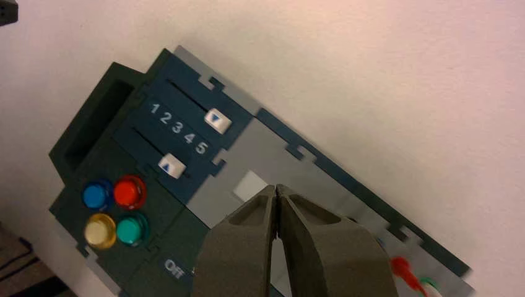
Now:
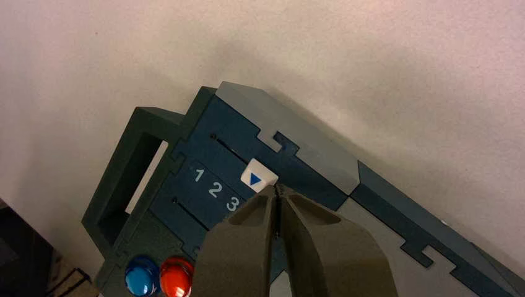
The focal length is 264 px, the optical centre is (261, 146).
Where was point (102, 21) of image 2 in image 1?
[88, 18]
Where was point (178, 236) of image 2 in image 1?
[133, 156]
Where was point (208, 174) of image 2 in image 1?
[162, 107]
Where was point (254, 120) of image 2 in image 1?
[197, 69]
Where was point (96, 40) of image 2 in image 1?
[80, 31]
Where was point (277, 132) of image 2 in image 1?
[212, 77]
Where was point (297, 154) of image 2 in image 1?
[223, 90]
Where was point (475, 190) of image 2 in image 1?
[351, 144]
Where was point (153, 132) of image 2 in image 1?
[123, 79]
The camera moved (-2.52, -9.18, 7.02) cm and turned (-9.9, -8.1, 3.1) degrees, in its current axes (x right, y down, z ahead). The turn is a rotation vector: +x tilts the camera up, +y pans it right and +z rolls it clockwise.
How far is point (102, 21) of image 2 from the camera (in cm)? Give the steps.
Same point in image 1: (88, 18)
Lens distortion: small
With the camera's turn undone = (88, 18) rotated by (9.9, 8.1, -3.1) degrees = (116, -21)
Disparity in y = -21 - 21 = -42 px
Pixels from centre = -21 - 146 = -167 px
Depth = (focal length * move down - pixels from centre * move ahead) / disparity = (264 * (-9.18) - (-167) * 7.02) / (-42) = (-2423.52 - (-1172.34)) / (-42) = -1251.18 / (-42) = 29.8 cm
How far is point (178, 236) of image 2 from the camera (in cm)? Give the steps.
Same point in image 1: (133, 156)
Lens distortion: small
With the camera's turn undone = (133, 156) rotated by (9.9, 8.1, -3.1) degrees = (175, 116)
Disparity in y = 116 - 236 = -120 px
Pixels from centre = 116 - 146 = -30 px
Depth = (focal length * move down - pixels from centre * move ahead) / disparity = (264 * (-9.18) - (-30) * 7.02) / (-120) = (-2423.52 - (-210.6)) / (-120) = -2212.92 / (-120) = 18.4 cm
